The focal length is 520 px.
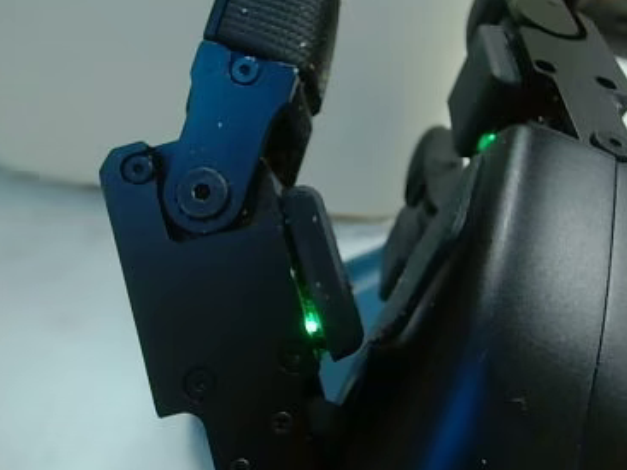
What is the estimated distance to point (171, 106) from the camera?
0.22 m

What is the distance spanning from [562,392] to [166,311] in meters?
0.05

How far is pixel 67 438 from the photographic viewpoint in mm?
171

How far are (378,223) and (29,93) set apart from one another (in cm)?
16.2

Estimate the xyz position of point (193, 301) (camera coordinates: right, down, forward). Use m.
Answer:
(-0.016, 0.009, 0.070)

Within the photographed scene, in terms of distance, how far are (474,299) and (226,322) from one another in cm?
3.3

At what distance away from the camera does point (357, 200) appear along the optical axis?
235mm

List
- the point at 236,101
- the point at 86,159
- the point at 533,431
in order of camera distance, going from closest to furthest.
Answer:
the point at 533,431, the point at 236,101, the point at 86,159

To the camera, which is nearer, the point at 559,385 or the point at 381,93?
the point at 559,385

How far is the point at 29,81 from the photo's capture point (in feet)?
0.74

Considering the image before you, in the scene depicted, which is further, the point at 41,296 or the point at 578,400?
the point at 41,296

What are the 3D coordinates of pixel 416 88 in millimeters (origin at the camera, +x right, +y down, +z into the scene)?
(41, -58, 204)

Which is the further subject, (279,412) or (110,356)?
(110,356)

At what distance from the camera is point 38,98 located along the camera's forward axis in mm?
231

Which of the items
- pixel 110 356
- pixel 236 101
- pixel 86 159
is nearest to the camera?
pixel 236 101

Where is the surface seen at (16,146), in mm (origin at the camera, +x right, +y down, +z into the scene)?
(-137, -41, 251)

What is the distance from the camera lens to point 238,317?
0.07 m

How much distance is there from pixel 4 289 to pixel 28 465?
81 mm

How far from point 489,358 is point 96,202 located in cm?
24.5

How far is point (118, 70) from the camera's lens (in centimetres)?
21.5

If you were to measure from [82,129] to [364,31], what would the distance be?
13.2 centimetres

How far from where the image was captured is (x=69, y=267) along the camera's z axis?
0.23 meters

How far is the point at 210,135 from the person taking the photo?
2.87 inches
